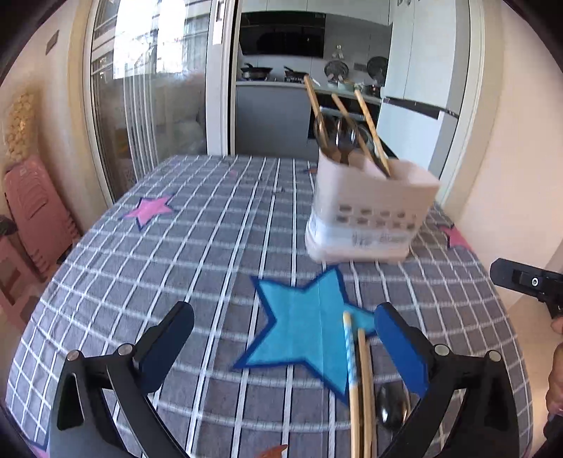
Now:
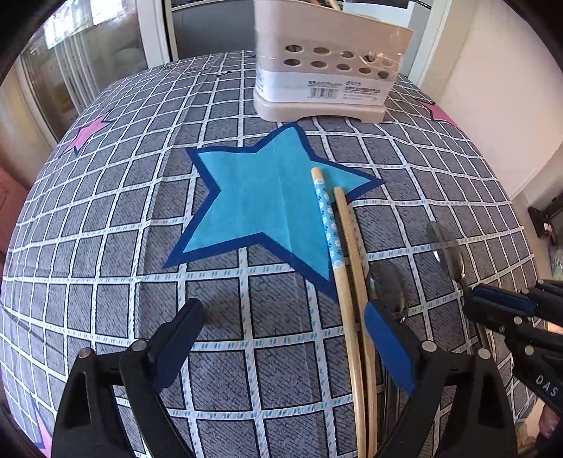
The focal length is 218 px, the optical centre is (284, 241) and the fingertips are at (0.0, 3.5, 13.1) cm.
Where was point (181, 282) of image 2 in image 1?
[243, 383]
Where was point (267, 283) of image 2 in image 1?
[304, 392]
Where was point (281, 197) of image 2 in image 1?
[320, 333]
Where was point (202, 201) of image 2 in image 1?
[263, 327]
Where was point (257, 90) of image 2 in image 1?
[309, 230]
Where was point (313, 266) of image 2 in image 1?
[335, 385]
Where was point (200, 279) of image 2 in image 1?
[258, 384]
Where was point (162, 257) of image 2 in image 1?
[229, 362]
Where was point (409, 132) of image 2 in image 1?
[425, 269]
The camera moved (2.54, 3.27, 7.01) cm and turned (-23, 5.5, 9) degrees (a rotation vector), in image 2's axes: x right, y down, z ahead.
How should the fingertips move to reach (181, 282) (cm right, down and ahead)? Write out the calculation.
Match in image 1: (243, 383)
Lens distortion: too large to triangulate
Estimated depth ≈ 12.2 cm
Right of the camera ≈ -6.3 cm
Down from the camera ≈ 2.6 cm
From the fingertips = (right, down, depth) - fingertips = (-6.3, 2.6, 12.2) - (0.0, 3.5, 13.1) = (-6.3, -0.9, -0.9) cm
Between the fingers? no
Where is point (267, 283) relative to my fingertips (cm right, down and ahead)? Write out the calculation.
Match in image 1: (304, 392)
Lens distortion: too large to triangulate
Estimated depth ≈ 12.6 cm
Right of the camera = (x - centre x) * depth / focal length = (267 - 284) * 12.6 / 218 = -1.0 cm
Down from the camera = (y - centre y) * depth / focal length = (283 - 241) * 12.6 / 218 = 2.4 cm
From the fingertips = (right, down, depth) - fingertips = (-1.0, 2.4, 12.6) - (0.0, 3.5, 13.1) = (-1.0, -1.1, -0.5) cm
Between the fingers? maybe
